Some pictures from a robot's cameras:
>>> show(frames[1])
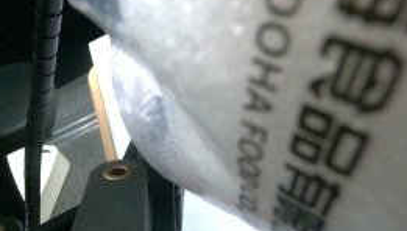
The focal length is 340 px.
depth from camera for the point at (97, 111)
about 0.328 m
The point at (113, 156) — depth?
about 0.276 m
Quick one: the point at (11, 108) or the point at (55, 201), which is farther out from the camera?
the point at (55, 201)
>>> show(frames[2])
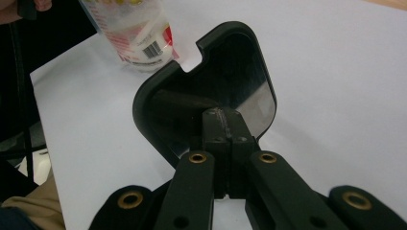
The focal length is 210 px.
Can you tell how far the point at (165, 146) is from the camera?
about 0.120 m
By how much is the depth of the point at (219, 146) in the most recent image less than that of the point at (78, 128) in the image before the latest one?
1.223 m
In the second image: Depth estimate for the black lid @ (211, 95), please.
about 0.123 m
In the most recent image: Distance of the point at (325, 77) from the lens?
about 0.252 m
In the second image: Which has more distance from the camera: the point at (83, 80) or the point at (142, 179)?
the point at (83, 80)
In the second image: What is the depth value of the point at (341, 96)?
about 0.232 m
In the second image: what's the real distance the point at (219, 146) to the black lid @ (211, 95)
about 0.050 m
